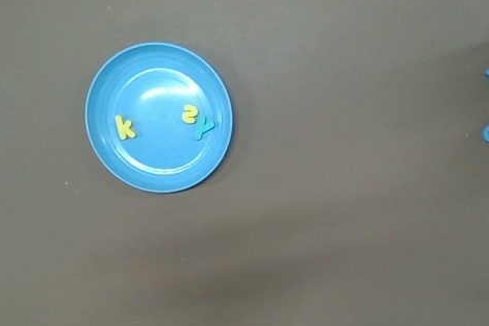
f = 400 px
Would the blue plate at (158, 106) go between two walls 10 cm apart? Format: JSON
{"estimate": false}

